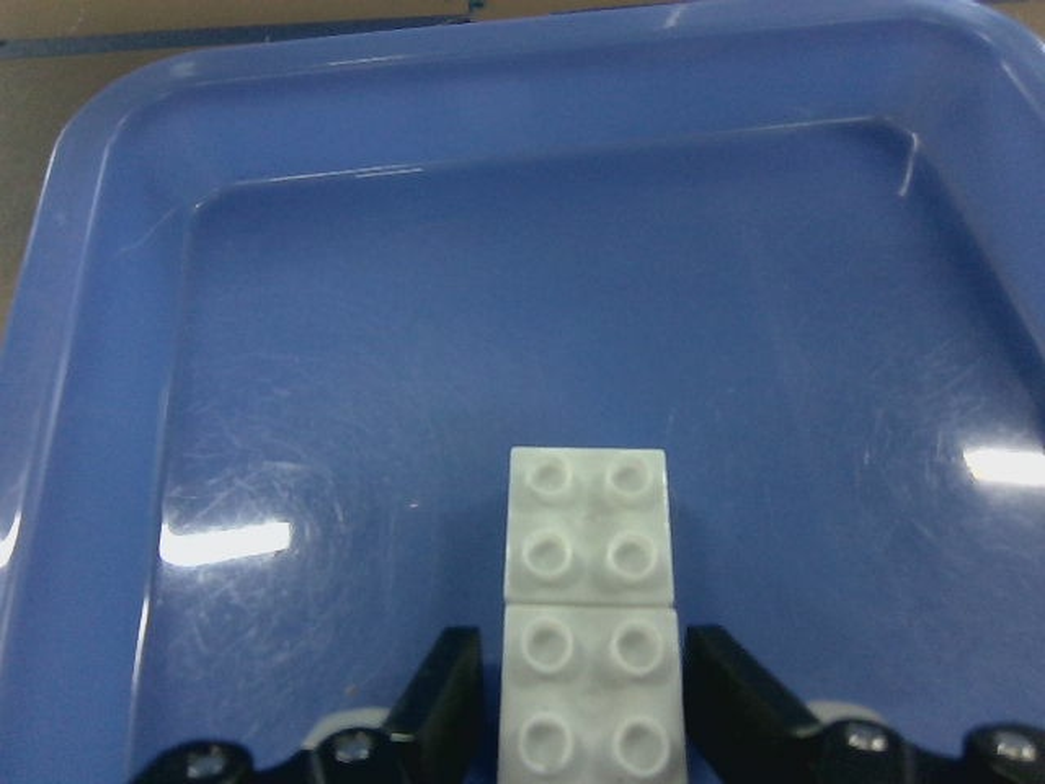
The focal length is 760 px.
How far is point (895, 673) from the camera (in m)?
0.15
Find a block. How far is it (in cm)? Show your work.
Location: (590, 538)
Opposite edges: (508, 526), (668, 526)
Apparent size = 668 - 508 = 160 px
Real size ≈ 3.1 cm
Depth = focal length * real size / apparent size = 760 * 3.1 / 160 = 14.7 cm
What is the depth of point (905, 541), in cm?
16.7
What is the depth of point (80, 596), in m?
0.15
